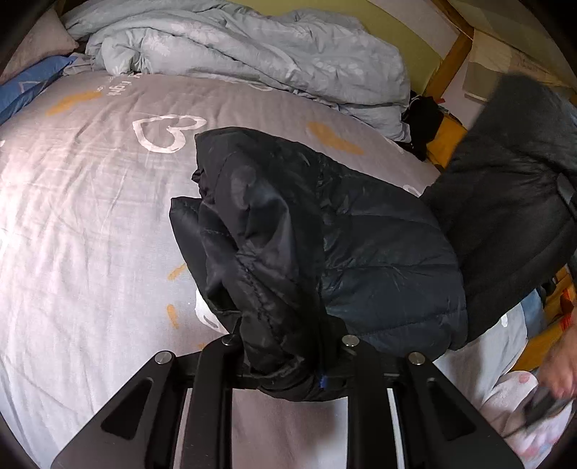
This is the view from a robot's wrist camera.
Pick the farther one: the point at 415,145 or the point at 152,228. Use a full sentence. Between the point at 415,145 and the point at 152,228, the greater distance from the camera belongs to the point at 415,145.
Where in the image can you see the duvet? 252,54
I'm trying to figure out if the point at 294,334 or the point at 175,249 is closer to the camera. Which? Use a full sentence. Between the point at 294,334 and the point at 175,249, the one that comes first in depth is the point at 294,334.
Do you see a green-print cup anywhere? nope
